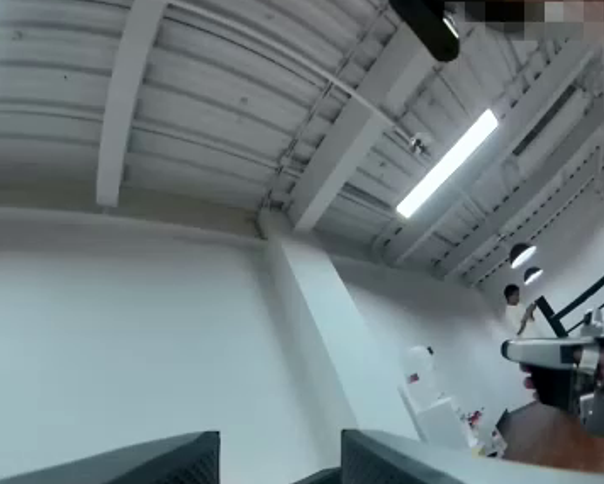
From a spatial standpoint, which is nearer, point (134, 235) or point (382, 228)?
point (134, 235)

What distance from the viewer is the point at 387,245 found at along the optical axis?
3464 millimetres

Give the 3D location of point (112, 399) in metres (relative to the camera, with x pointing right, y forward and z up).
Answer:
(-0.867, 0.830, -0.669)

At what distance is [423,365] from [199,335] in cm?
161.3

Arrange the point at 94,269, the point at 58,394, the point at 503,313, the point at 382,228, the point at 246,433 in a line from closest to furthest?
the point at 58,394 → the point at 246,433 → the point at 94,269 → the point at 382,228 → the point at 503,313

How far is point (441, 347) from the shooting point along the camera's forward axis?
110.12 inches

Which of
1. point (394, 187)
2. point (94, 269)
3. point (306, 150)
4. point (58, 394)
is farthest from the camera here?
point (394, 187)

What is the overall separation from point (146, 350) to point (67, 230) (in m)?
0.969

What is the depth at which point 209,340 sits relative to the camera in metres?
1.334

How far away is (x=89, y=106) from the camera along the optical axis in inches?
48.55

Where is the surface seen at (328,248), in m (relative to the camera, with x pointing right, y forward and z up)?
(0.266, 2.628, -0.064)

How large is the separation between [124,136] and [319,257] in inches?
64.04

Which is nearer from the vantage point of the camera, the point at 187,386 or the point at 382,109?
the point at 187,386

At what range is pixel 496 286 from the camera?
15.938 ft

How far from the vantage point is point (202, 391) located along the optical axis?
3.613 ft

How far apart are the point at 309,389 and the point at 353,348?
0.404 m

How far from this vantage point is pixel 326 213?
2628 mm

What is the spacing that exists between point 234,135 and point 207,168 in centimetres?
31.8

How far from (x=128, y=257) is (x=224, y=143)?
102.4 cm

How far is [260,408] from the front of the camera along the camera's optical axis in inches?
47.15

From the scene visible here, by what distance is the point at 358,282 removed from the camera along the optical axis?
104.63 inches

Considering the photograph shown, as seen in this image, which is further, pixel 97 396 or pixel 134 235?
pixel 134 235

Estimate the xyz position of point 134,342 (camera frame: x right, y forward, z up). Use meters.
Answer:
(-0.863, 1.084, -0.475)
